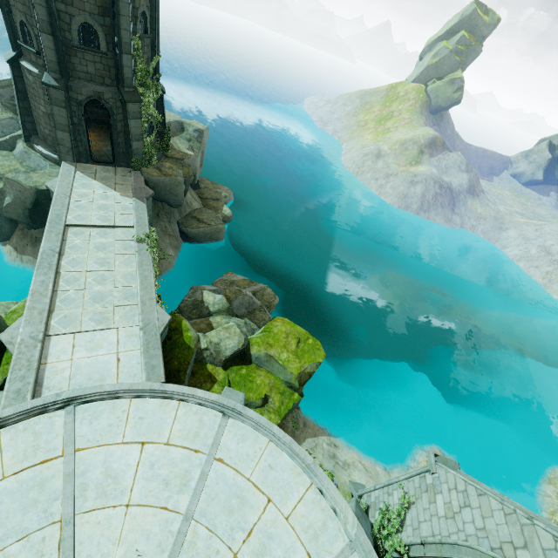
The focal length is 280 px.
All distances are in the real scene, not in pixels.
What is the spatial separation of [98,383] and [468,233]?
48.4 meters

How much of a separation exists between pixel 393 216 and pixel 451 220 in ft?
30.3

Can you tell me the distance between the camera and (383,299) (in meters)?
35.3

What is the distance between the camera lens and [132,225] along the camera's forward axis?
14.2 metres

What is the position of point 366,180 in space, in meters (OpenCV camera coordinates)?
(13.44, -15.04, 42.78)

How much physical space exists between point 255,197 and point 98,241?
101ft

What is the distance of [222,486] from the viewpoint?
7.95 metres

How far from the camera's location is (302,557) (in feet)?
24.2

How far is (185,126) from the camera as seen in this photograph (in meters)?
25.2

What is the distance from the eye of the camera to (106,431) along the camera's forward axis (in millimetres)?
8047

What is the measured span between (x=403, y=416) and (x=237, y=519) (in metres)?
13.4

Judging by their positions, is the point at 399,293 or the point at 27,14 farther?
the point at 399,293

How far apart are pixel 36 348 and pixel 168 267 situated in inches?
437

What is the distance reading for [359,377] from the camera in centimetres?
2088

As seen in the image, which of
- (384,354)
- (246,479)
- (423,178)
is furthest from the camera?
(423,178)

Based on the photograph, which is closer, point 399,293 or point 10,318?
point 10,318

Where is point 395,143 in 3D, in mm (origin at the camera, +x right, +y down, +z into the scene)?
(18760, -21852, 44969)

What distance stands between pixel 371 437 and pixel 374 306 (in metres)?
21.1

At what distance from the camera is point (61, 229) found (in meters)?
12.5

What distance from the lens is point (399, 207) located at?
4016cm

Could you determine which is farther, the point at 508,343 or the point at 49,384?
the point at 508,343

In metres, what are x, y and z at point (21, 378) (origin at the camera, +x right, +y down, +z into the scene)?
(-7.57, 2.93, 8.20)

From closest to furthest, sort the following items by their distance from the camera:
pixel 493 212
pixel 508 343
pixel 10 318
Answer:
pixel 10 318 → pixel 508 343 → pixel 493 212
